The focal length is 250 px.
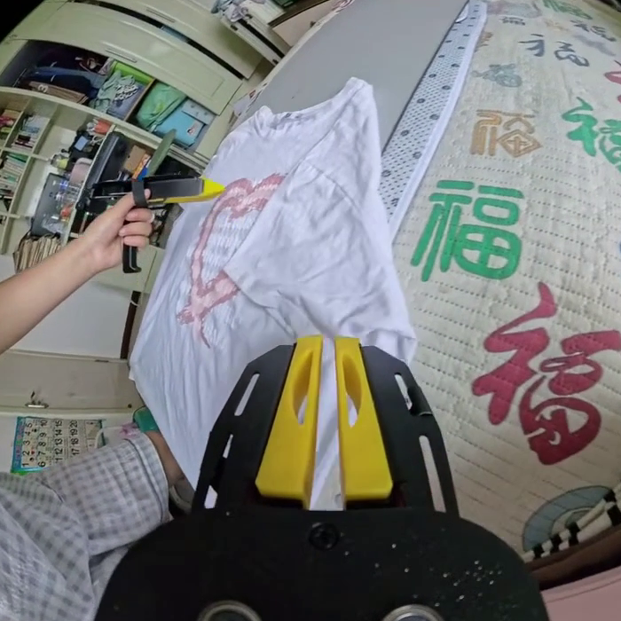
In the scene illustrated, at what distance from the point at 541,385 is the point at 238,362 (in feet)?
1.27

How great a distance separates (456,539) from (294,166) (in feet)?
1.57

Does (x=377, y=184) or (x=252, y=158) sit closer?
(x=377, y=184)

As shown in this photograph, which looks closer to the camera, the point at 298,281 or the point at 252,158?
the point at 298,281

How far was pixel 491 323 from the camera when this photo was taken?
19.8cm

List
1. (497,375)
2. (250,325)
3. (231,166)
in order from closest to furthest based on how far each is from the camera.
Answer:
(497,375) → (250,325) → (231,166)

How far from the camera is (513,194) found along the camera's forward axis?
0.20m

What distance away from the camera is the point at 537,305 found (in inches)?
6.76

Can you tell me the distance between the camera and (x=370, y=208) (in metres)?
0.30

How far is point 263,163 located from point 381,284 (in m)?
0.38

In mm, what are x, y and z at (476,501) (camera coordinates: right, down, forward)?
(159, 178, 157)

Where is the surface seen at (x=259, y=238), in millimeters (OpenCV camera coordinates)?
(-84, -120, 404)

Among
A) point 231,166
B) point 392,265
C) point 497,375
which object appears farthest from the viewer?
point 231,166

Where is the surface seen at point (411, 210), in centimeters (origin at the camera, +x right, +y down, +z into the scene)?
(11.8, -12.3, 27.7)

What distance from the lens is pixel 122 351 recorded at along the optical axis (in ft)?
9.48

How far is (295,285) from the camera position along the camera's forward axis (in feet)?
1.10

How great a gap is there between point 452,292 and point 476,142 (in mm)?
206

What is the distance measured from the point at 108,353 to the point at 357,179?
3.79 m

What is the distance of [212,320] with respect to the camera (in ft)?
1.45

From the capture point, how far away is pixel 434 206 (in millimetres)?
259

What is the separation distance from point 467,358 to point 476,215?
155 millimetres

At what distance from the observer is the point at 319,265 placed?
0.32 m
